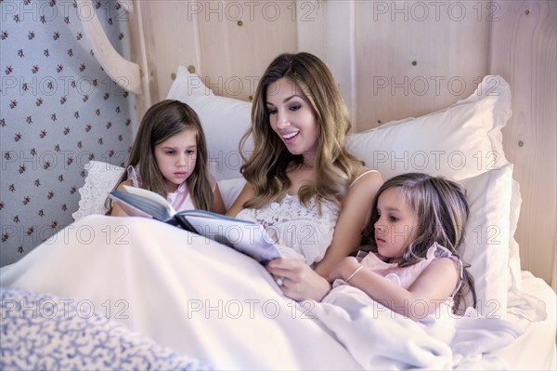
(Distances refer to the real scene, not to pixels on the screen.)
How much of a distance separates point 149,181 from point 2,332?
78cm

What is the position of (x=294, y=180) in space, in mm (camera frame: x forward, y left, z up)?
(1439, -42, 12)

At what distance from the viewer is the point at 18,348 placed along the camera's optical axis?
758mm

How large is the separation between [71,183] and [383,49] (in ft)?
3.63

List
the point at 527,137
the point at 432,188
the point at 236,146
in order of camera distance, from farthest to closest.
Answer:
the point at 236,146 → the point at 527,137 → the point at 432,188

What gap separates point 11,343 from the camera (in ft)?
2.50

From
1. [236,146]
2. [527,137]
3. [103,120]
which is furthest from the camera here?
[103,120]

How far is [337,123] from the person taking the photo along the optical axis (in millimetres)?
1370

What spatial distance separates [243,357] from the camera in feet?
2.82

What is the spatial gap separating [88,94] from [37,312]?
121 cm

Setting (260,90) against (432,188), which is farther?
(260,90)

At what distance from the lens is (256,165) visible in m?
1.47

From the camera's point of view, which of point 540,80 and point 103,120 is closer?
point 540,80

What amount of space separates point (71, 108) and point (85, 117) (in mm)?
60

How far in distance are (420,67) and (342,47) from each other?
8.9 inches

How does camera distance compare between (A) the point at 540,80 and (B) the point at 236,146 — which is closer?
(A) the point at 540,80

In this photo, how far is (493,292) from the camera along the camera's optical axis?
43.4 inches

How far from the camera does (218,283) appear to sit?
0.94m

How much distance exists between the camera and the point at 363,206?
1285 mm

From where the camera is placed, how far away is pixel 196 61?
182cm

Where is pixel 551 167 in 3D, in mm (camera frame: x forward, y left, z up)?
(1350, -664, 43)

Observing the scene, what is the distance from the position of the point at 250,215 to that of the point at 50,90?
845mm

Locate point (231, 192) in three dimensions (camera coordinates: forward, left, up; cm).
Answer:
(163, 14, -2)
